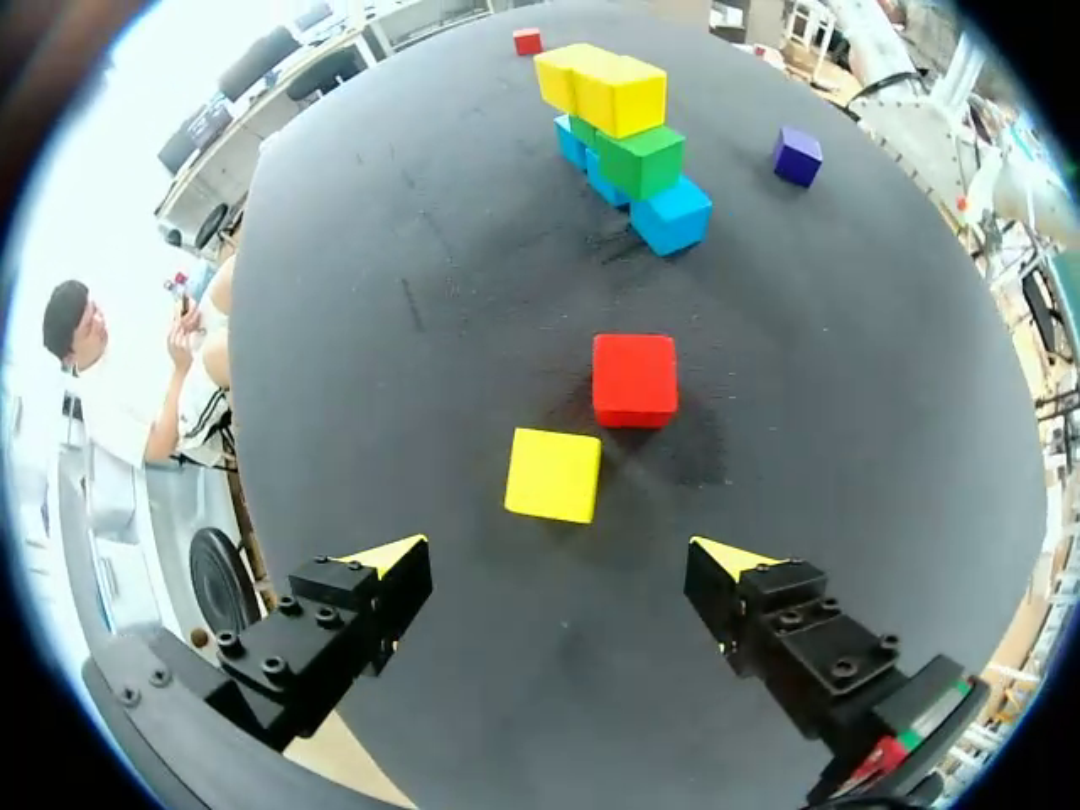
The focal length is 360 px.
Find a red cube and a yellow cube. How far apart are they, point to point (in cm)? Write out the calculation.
Red cube: pixel (633, 377), depth ≈ 13.2 cm
Yellow cube: pixel (556, 473), depth ≈ 12.9 cm
Difference in the image plane ≈ 4.6 cm
Depth difference = 13.2 - 12.9 = 0.3 cm
Total distance = sqrt(difference in the image plane^2 + depth difference^2) = sqrt(4.6^2 + 0.3^2) = 4.6 cm
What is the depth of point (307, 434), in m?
0.18
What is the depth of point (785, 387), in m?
0.15
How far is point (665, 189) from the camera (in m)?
0.14
